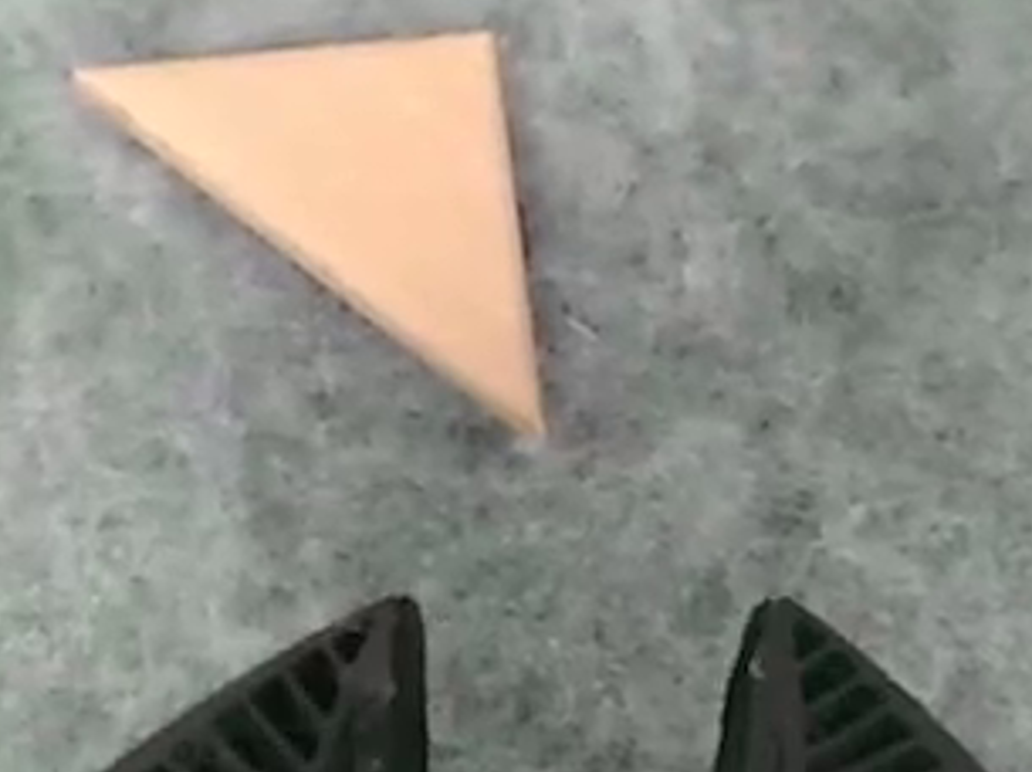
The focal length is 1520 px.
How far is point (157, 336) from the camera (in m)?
0.131
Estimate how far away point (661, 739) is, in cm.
13.6
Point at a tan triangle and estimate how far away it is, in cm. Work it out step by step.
Pixel: (356, 187)
Endpoints: (301, 264), (481, 32)
Apparent size = √((481 - 301)² + (264 - 32)²) = 294 px
Physical size ≈ 2.4 cm
Distance = focal length × physical size / apparent size = 1520 × 2.4 / 294 = 12.4 cm
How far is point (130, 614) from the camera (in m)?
0.131
